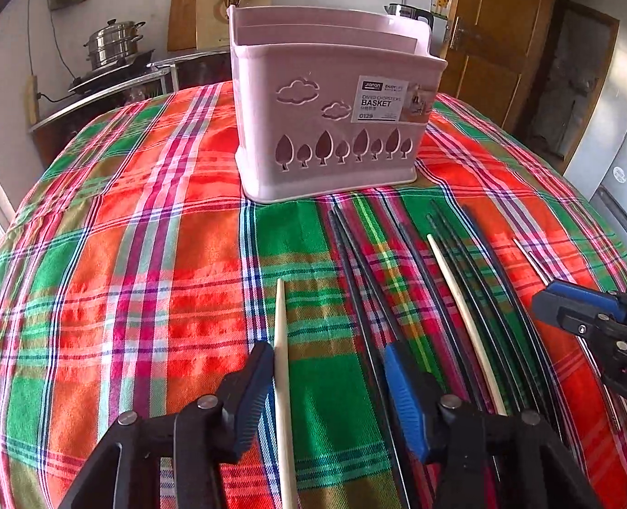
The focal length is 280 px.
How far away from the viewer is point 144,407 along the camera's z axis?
9.9cm

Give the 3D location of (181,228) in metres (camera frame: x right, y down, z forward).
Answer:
(-0.087, -0.018, 0.172)

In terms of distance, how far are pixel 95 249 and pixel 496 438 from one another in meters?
0.24

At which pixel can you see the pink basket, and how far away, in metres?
[334, 105], 0.160 metres

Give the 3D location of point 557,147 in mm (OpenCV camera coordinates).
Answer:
(3221, -1543, 2513)

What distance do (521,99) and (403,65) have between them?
6.144ft

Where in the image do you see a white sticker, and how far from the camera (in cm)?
(382, 101), 16.7 cm

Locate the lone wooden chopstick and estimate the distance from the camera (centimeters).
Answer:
(281,366), 11.6 centimeters

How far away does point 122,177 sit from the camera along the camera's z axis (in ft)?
0.71

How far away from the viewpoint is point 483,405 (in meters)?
0.10

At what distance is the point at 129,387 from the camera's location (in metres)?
0.10

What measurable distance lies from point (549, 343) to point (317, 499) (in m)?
0.16

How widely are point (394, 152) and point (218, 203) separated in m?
0.14

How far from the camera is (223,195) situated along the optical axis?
195 mm

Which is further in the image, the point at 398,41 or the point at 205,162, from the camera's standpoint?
the point at 205,162

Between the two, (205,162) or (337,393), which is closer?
(337,393)

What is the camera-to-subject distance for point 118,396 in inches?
3.91

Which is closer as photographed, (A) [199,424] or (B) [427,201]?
(A) [199,424]

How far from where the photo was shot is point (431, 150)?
274mm

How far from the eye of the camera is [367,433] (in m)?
0.10
